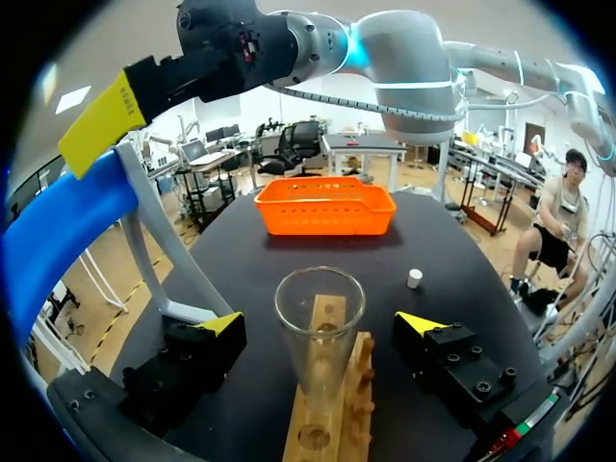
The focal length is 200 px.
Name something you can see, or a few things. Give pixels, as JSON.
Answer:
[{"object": "test tube", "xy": [318, 376]}]

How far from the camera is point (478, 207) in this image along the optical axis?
227.4cm

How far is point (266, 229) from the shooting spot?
1.570 ft

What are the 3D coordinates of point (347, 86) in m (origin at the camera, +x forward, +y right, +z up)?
(3.835, 0.717, 3.713)

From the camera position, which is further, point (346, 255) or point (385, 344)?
point (346, 255)

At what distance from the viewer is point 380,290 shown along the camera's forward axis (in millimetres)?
308

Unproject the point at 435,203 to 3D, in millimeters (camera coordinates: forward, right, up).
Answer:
(571, 376, 119)

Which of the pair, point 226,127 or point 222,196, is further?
point 226,127

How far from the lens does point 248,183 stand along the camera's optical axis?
321.7cm

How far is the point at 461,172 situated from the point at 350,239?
16.283ft

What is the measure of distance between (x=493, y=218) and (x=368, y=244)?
2805 millimetres

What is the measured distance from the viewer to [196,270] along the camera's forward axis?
7.87 inches

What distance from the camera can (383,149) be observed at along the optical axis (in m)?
1.536

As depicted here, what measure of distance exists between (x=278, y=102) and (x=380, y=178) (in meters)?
3.373

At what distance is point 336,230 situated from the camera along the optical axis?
43.3cm

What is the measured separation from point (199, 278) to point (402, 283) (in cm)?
29.9

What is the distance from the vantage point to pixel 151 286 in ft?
0.745
